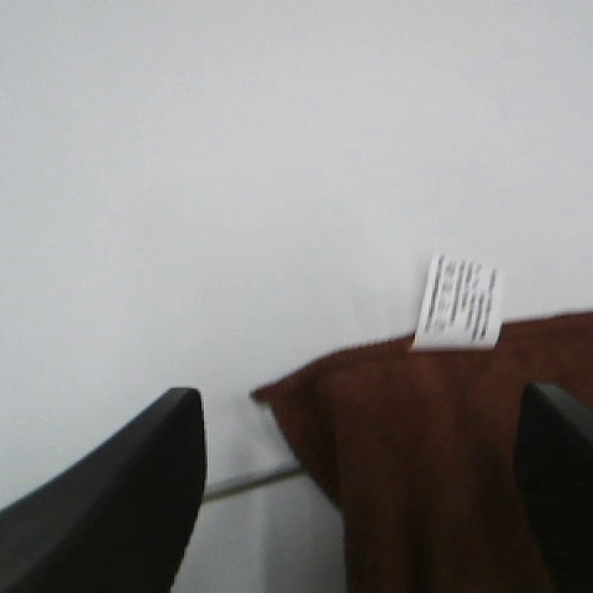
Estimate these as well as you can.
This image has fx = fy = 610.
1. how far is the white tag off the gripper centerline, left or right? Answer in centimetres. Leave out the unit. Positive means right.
+3.5
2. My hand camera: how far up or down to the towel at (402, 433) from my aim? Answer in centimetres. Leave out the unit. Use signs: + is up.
-4.1
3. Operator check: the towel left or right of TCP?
right
